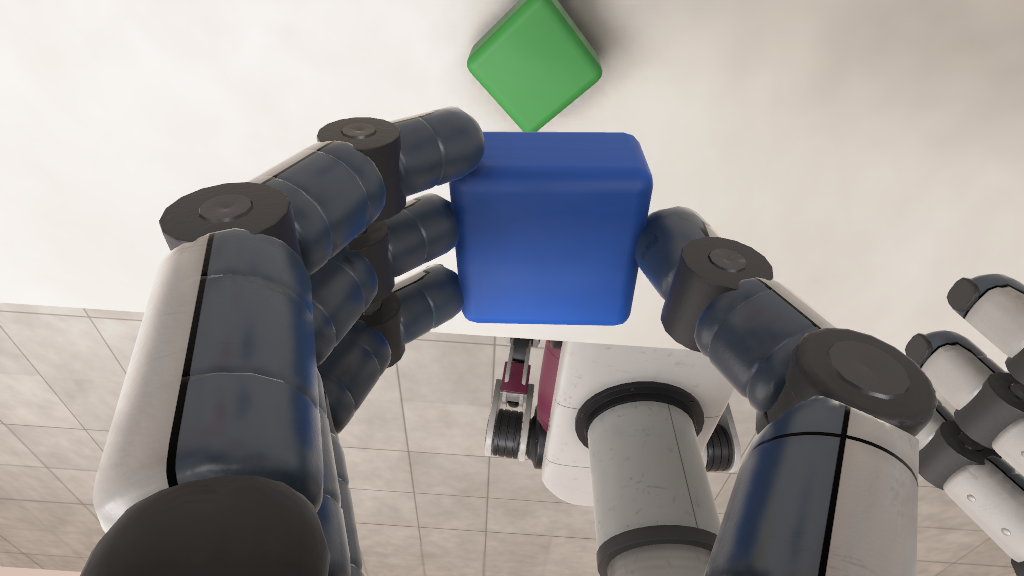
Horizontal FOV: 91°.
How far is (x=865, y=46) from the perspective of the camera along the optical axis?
10.17 inches

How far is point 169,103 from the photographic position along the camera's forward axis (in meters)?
0.293

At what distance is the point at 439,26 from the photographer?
0.261m

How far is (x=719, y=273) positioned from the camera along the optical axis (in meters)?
0.107

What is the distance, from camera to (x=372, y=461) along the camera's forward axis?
1935mm

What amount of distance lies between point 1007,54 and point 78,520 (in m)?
3.327

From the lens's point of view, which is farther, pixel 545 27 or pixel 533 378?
pixel 533 378

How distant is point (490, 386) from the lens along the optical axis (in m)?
1.623

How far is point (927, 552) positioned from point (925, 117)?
9.177 ft

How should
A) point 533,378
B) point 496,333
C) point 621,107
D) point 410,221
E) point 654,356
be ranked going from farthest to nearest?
point 533,378 → point 654,356 → point 496,333 → point 621,107 → point 410,221

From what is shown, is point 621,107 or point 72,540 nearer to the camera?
point 621,107

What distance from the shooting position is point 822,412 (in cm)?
7.9

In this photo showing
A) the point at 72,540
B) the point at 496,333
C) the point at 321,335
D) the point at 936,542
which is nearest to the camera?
the point at 321,335

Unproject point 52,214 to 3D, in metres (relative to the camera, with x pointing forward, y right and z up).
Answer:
(0.346, -0.313, 0.050)

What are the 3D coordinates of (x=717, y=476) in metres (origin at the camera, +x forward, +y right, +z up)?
(1.901, 0.770, -0.706)

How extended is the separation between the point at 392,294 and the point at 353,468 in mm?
2054

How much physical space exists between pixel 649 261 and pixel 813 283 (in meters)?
0.292

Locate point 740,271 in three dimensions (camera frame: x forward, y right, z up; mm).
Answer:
(108, 48, 4)

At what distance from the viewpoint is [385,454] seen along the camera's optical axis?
6.235 ft

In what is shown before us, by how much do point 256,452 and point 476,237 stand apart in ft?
0.291

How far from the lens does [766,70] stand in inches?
10.53

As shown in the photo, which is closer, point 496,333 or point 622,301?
point 622,301
